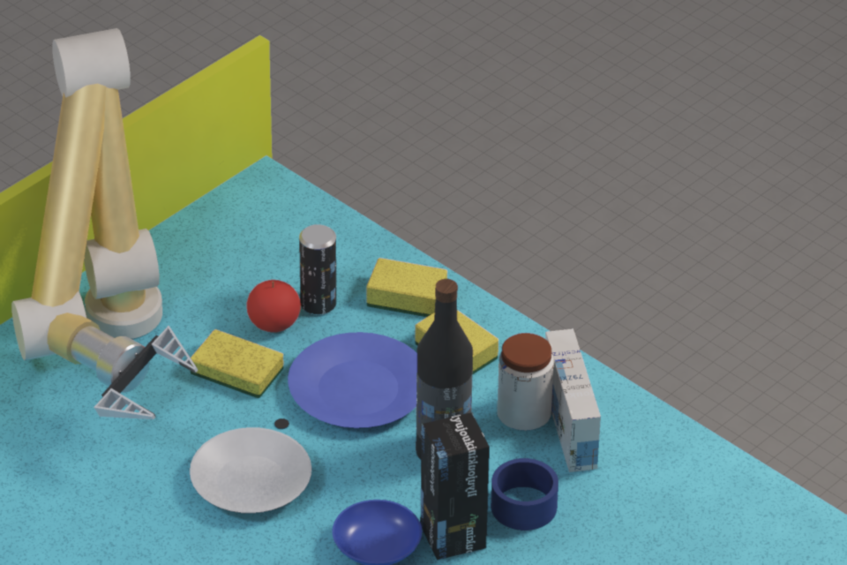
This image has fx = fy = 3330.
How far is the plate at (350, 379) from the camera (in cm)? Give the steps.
Real size ≈ 18.0 cm
Opposite edges: (288, 379), (416, 379)
Size in the image = 416 − 288 = 128 px
Distance = focal length × real size / size in the image = 3330 × 18.0 / 128 = 468.3 cm
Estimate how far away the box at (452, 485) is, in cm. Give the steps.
Real size ≈ 9.4 cm
Opposite edges: (421, 485), (488, 486)
Size in the image = √((488 − 421)² + (486 − 485)²) = 67 px
Distance = focal length × real size / size in the image = 3330 × 9.4 / 67 = 467.2 cm
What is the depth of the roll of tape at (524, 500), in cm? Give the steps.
Real size ≈ 10.3 cm
Opposite edges: (524, 458), (524, 530)
Size in the image = 530 − 458 = 72 px
Distance = focal length × real size / size in the image = 3330 × 10.3 / 72 = 476.4 cm
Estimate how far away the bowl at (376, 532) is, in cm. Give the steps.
Real size ≈ 12.0 cm
Opposite edges: (332, 532), (421, 532)
Size in the image = 421 − 332 = 89 px
Distance = focal length × real size / size in the image = 3330 × 12.0 / 89 = 449.0 cm
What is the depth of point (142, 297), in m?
4.776
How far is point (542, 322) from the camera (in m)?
6.046
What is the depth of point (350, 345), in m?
4.755
